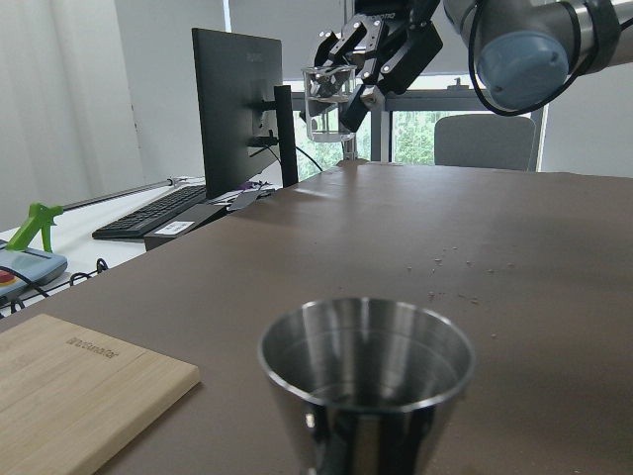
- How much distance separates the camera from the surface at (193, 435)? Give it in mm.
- 369 mm
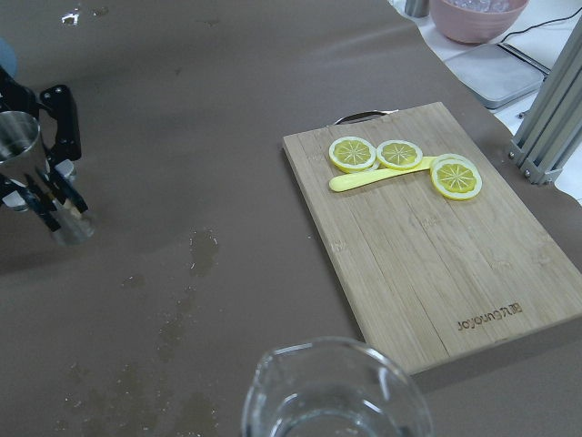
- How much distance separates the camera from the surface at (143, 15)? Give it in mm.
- 781 mm
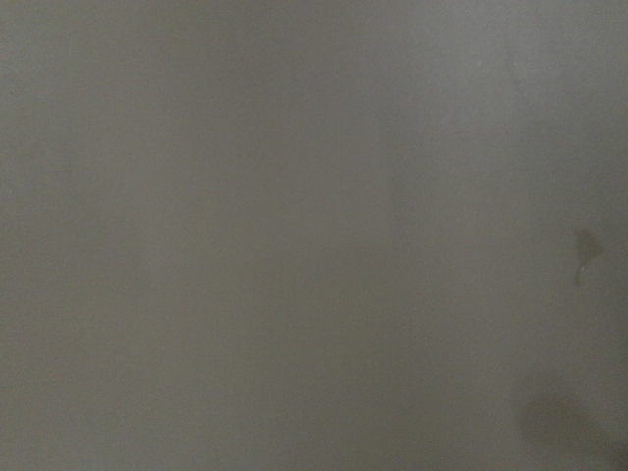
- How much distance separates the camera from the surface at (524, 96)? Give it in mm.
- 355 mm
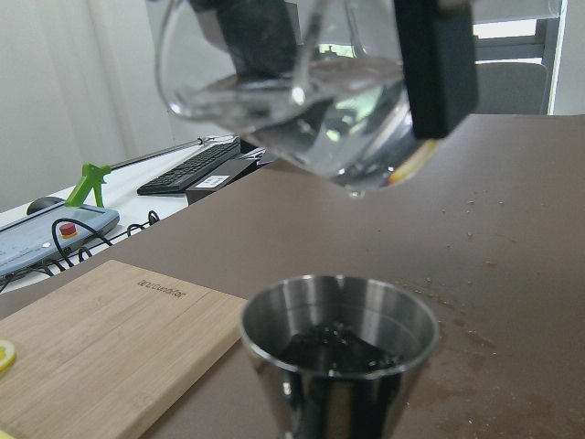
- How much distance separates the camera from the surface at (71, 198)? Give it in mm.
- 964 mm
